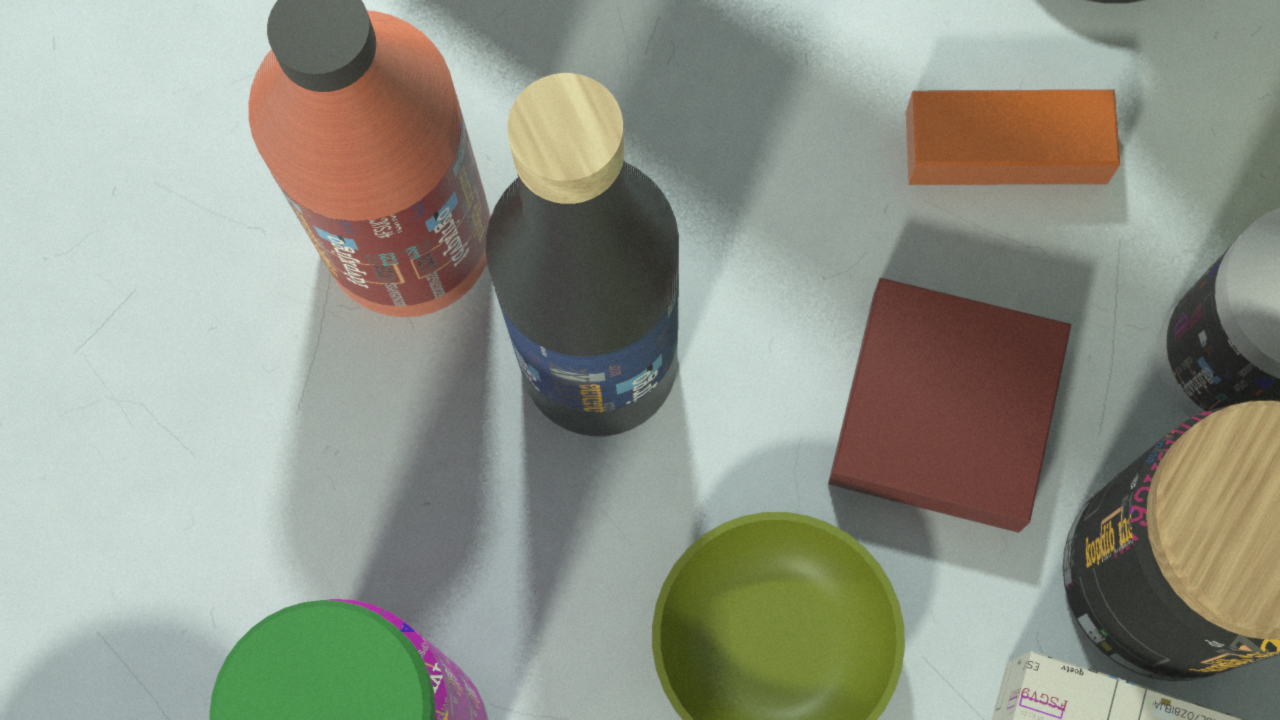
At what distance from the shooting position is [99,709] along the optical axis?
65.2 cm

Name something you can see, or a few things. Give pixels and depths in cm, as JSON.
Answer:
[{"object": "box", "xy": [951, 405], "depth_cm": 65.3}]

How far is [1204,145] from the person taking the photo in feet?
2.305

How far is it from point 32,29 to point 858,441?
37.3 centimetres

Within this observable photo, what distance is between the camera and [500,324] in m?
0.688

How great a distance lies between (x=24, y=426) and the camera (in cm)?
68.1

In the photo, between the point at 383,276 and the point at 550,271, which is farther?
the point at 383,276

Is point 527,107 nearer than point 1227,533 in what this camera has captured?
Yes

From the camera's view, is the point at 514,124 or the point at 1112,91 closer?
the point at 514,124

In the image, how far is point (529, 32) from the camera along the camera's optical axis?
0.720 metres

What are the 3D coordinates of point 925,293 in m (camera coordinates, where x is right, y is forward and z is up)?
(0.106, 0.664, 0.025)

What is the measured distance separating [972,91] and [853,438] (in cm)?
14.5

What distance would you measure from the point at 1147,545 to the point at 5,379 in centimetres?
42.6

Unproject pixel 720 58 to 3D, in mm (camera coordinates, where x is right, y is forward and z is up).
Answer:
(32, 716, 121)

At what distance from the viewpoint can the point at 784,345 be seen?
684mm

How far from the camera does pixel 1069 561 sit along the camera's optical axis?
64.3 cm

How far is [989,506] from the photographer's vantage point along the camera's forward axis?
2.109 ft

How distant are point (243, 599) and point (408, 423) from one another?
89 millimetres
